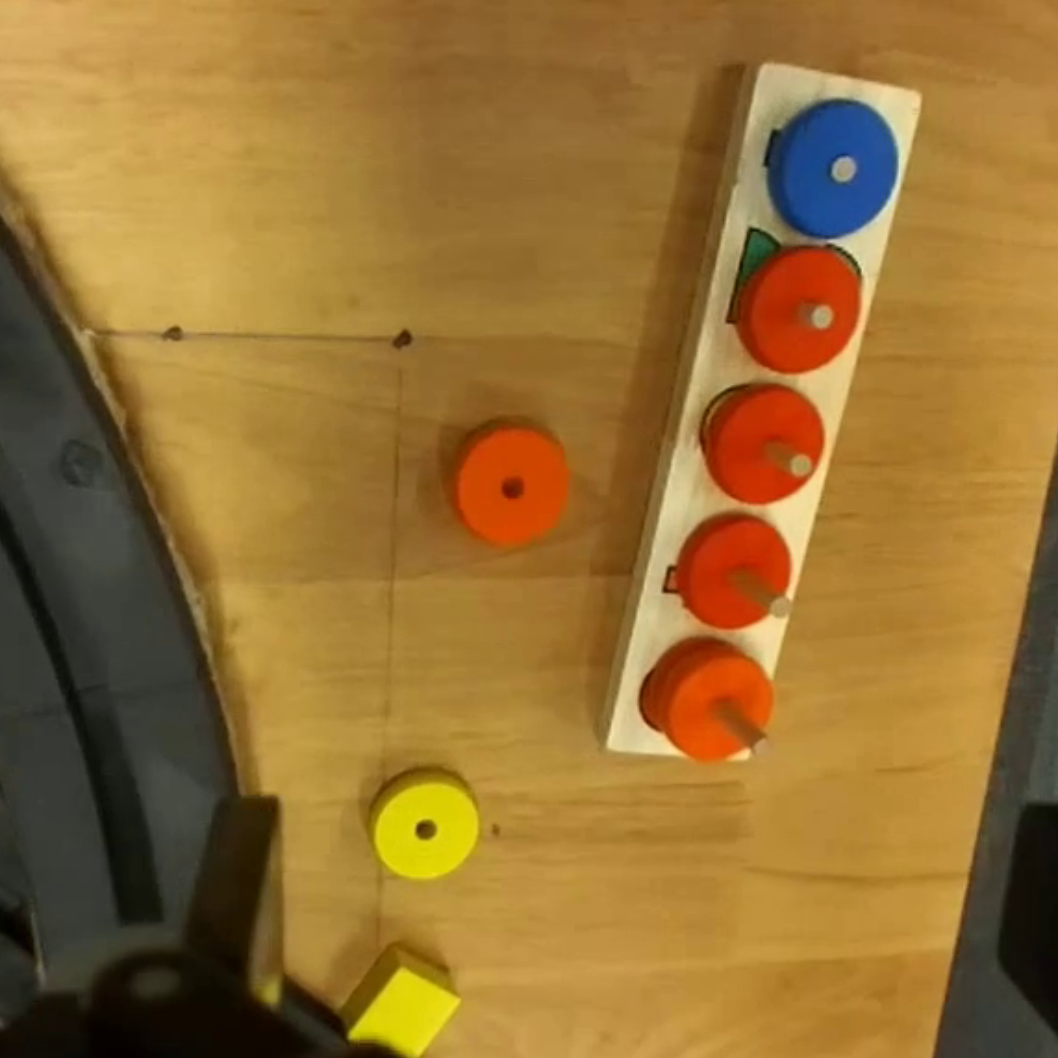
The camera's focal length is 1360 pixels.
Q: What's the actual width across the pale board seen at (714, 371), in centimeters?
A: 4.9
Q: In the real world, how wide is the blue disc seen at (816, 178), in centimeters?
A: 3.9
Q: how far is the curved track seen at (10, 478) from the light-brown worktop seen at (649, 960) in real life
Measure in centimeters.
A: 28.7
